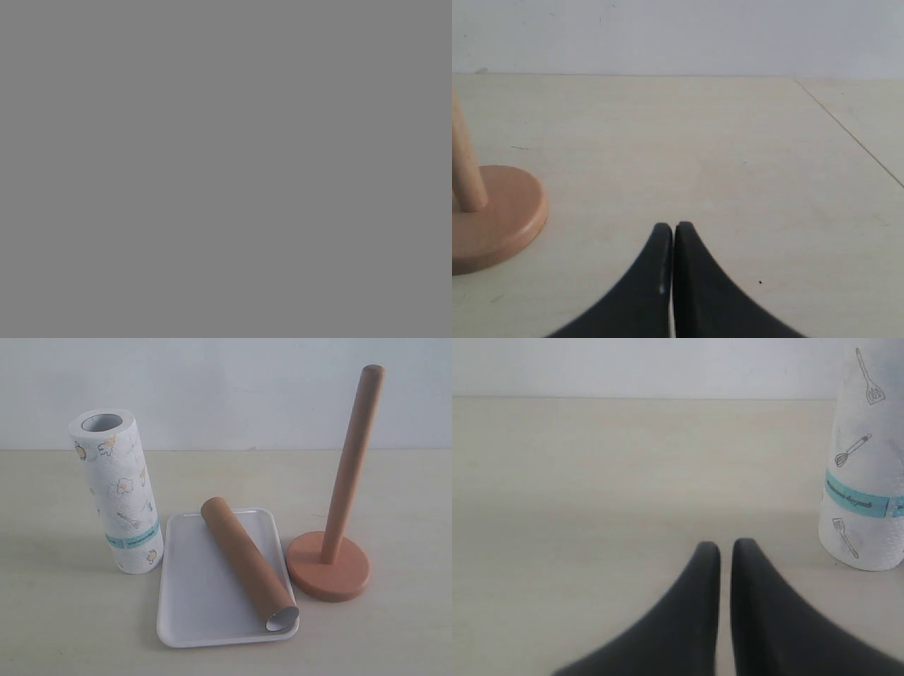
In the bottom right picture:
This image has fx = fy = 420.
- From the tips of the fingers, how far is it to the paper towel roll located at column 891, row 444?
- 22.3 cm.
